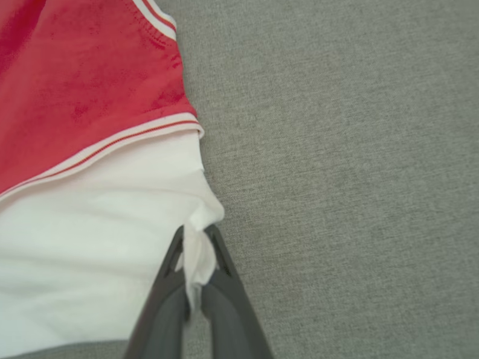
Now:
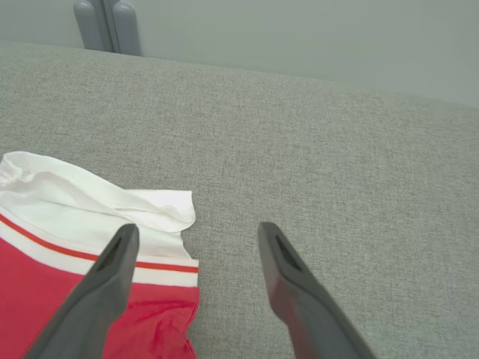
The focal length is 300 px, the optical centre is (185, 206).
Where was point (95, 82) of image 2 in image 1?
out of view
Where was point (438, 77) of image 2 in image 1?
out of view
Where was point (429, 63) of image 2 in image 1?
out of view
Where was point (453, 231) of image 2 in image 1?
out of view
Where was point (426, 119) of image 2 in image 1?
out of view
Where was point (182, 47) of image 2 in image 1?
out of view
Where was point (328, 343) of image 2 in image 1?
on the gripper
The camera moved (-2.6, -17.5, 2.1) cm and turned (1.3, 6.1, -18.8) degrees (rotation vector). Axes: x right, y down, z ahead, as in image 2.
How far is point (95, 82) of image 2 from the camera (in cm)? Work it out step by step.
Same point in image 1: out of view, so can't triangulate
Depth ≈ 26.6 cm
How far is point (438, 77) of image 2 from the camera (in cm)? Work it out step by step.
Same point in image 1: out of view, so can't triangulate
Depth ≈ 53.4 cm
